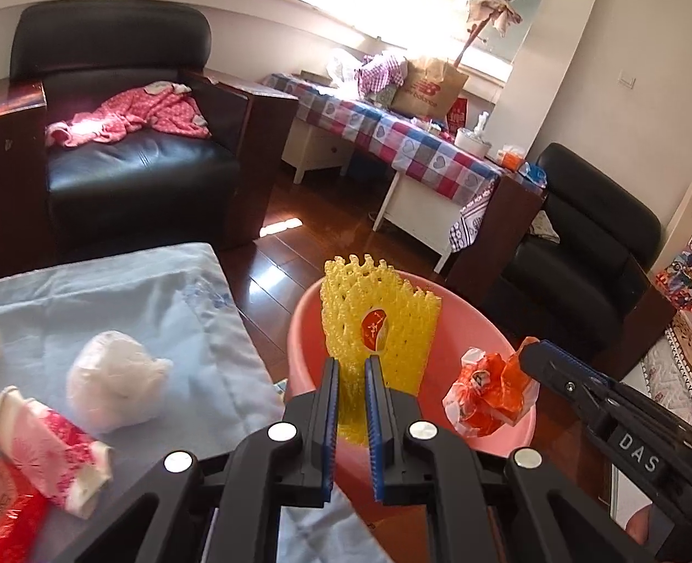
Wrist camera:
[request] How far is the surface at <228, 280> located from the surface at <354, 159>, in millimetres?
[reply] It comes to 1331 mm.
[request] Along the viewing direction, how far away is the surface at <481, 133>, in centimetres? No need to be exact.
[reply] Maybe 135 cm.
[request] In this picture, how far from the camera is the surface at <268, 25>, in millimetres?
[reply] Roughly 1301 mm.
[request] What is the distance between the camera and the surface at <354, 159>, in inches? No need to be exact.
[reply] 80 in.
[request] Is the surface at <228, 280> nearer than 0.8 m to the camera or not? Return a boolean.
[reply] false
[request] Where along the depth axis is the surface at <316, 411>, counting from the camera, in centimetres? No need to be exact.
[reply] The depth is 9 cm.
